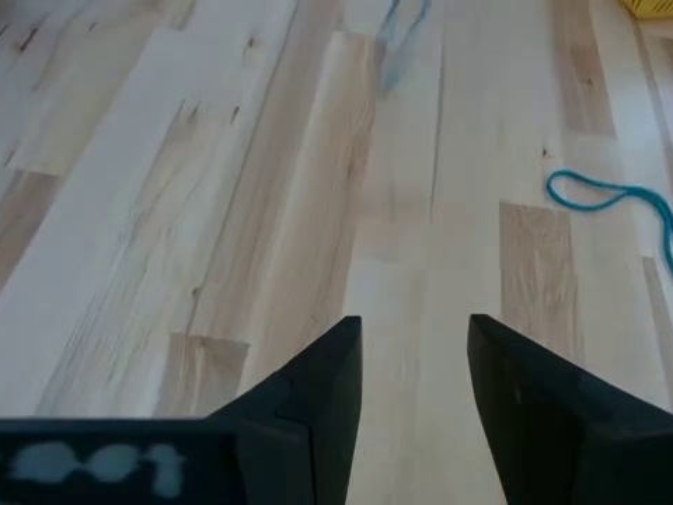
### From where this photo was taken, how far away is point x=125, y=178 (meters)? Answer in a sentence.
The distance from the camera to point x=125, y=178 is 0.287 m.

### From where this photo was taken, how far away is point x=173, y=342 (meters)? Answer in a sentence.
The distance from the camera to point x=173, y=342 is 0.236 m.

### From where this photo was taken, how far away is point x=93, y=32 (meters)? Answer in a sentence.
The distance from the camera to point x=93, y=32 is 0.355 m.

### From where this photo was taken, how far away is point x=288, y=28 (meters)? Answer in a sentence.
The distance from the camera to point x=288, y=28 is 0.364 m.

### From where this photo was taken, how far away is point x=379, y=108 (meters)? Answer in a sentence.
The distance from the camera to point x=379, y=108 is 0.323 m.

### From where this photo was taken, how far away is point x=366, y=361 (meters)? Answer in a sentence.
The distance from the camera to point x=366, y=361 is 0.232 m.

